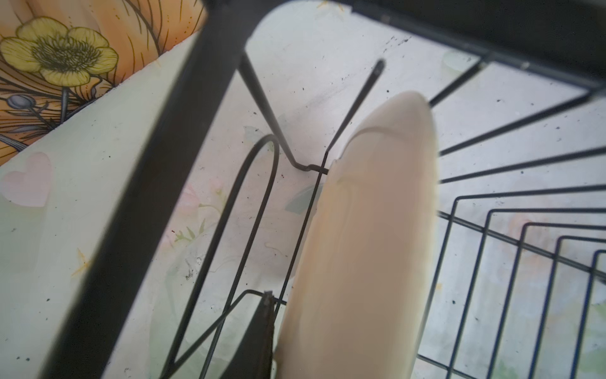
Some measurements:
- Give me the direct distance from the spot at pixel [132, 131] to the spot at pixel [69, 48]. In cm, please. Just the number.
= 6.7
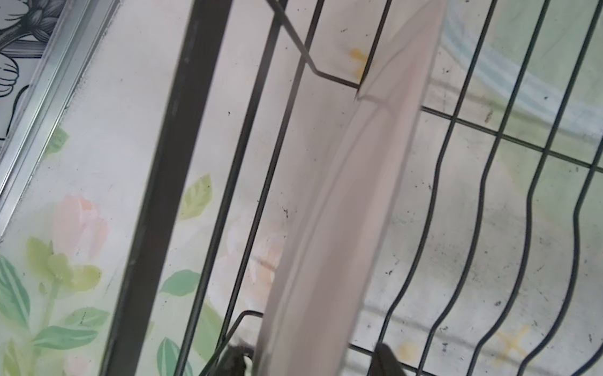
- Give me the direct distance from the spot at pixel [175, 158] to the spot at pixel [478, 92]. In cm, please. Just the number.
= 18.6
